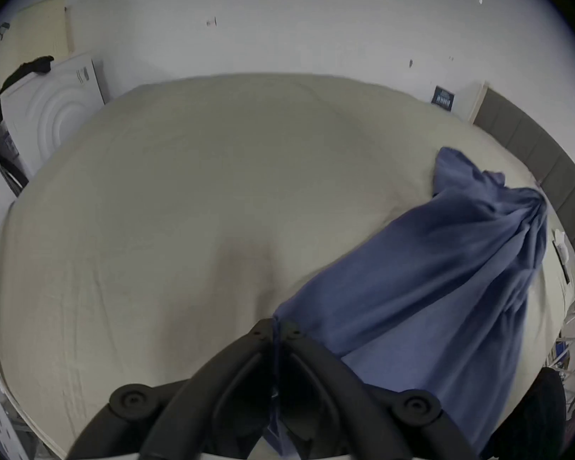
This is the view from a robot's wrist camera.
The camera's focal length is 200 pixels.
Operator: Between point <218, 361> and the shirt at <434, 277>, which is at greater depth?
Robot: I think the shirt at <434, 277>.
